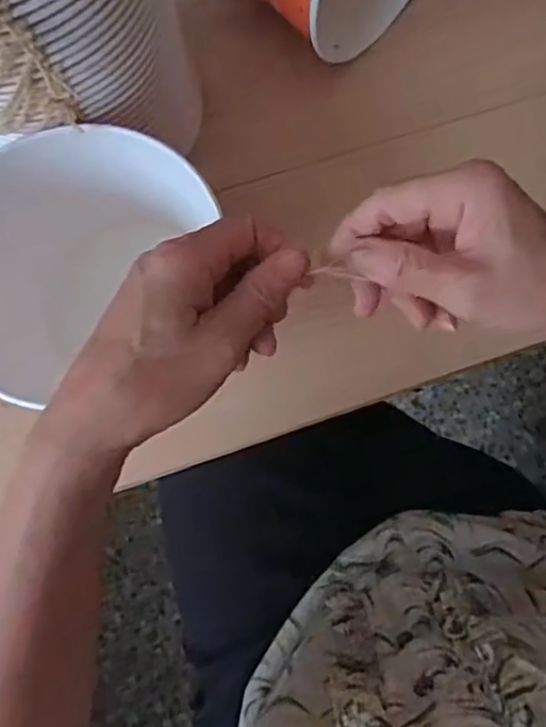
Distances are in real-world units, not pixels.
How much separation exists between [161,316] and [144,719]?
1.308 ft

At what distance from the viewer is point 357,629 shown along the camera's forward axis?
426mm

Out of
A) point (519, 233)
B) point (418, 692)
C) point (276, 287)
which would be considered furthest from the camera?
point (418, 692)

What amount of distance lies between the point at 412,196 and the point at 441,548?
0.278 metres

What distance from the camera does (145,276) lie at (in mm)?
284

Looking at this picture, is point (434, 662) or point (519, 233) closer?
point (519, 233)

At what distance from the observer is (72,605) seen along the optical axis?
1.001 feet

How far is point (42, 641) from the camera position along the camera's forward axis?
29.2 cm

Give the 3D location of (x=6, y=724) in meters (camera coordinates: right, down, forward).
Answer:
(-0.107, 0.144, 0.285)

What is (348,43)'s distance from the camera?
48.7 cm

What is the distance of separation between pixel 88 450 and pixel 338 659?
23.5 cm

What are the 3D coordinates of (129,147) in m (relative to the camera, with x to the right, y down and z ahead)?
(-0.084, -0.128, 0.370)

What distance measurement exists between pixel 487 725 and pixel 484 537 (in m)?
0.175

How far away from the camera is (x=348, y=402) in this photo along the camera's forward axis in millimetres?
491

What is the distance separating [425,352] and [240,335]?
0.746ft

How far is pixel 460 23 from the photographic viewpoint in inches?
19.60

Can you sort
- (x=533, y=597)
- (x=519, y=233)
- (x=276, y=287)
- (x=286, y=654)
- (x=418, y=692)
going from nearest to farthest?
(x=519, y=233) < (x=276, y=287) < (x=418, y=692) < (x=533, y=597) < (x=286, y=654)

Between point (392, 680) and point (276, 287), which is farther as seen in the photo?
point (392, 680)

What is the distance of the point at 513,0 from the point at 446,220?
0.328m

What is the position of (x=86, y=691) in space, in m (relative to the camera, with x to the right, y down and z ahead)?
(-0.085, 0.150, 0.320)

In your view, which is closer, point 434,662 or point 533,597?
point 434,662

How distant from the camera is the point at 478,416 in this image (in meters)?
1.083

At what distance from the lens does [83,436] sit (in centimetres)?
27.0
